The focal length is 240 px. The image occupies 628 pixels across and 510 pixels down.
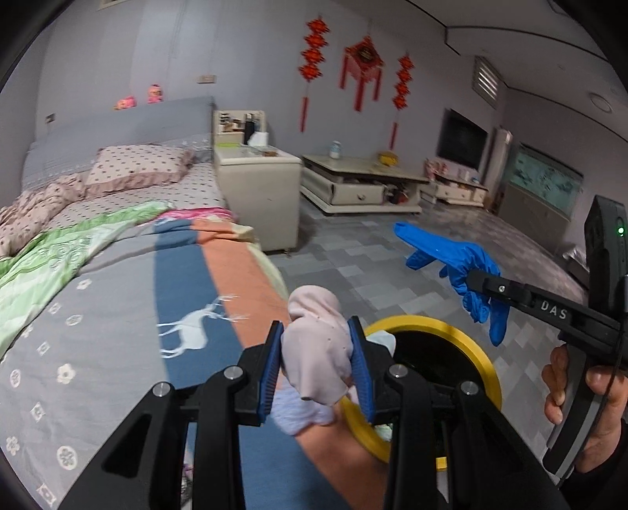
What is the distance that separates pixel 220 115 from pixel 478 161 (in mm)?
4481

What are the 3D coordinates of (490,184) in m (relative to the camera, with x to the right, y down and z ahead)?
(3.559, -1.684, 3.720)

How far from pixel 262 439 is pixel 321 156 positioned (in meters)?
2.533

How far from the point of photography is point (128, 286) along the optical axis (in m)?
0.420

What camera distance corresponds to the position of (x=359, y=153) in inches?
102.68

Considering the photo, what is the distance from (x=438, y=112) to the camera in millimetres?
2651

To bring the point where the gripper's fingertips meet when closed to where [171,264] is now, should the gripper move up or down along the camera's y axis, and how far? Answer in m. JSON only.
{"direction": "up", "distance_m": 0.042}

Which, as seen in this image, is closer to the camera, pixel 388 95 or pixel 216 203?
pixel 216 203

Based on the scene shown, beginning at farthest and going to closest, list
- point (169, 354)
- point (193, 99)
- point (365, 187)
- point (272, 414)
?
point (365, 187) > point (193, 99) > point (169, 354) > point (272, 414)

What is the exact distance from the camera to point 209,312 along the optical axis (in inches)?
15.22

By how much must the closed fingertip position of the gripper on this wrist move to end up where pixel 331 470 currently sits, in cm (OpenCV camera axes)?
(1.9, 19.5, 7.0)

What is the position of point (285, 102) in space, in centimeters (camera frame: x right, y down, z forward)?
(-28.2, -160.2, 194.1)

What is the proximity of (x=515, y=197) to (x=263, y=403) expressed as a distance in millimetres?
5053

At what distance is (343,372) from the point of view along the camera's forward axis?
3.73 inches

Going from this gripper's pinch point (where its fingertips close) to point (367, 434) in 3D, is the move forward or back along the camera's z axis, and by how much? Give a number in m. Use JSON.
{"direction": "forward", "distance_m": 0.096}

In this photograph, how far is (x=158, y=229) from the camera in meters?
0.610

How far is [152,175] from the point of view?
3.837ft

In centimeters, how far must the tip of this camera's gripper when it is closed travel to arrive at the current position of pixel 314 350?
3.6

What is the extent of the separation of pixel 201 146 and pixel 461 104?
3821 mm

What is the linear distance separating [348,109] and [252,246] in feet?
7.896

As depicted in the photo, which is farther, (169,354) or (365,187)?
(365,187)

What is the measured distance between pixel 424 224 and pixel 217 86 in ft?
8.197

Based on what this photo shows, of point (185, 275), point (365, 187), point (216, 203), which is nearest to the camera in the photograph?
point (185, 275)

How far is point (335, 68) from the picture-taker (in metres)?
1.879

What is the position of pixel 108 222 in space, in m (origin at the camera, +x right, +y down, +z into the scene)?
(-0.881, -0.192, 0.743)

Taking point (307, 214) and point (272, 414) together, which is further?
point (307, 214)

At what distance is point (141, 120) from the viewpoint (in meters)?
1.279
